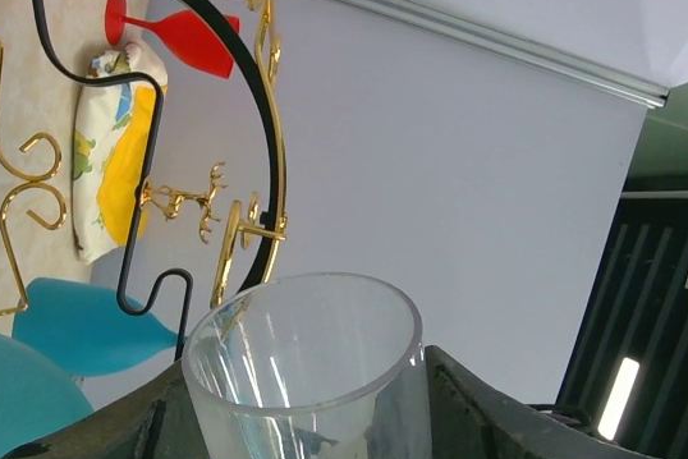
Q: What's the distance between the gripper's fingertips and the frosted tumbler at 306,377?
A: About 0.4 in from the frosted tumbler at 306,377.
